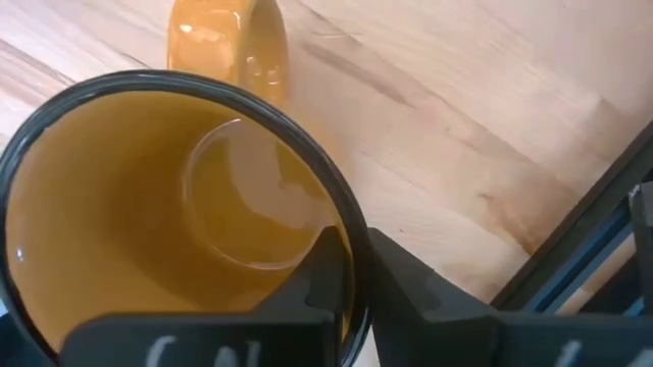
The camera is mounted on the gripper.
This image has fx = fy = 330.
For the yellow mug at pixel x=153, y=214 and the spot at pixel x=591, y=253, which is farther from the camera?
spot at pixel x=591, y=253
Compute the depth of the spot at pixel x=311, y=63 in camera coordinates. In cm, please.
16.6
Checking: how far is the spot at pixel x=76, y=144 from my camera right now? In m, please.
0.099
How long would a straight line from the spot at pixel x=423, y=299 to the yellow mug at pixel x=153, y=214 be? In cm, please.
12.0
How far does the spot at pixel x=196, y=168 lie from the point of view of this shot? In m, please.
0.152
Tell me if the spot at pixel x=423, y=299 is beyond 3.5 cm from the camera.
yep
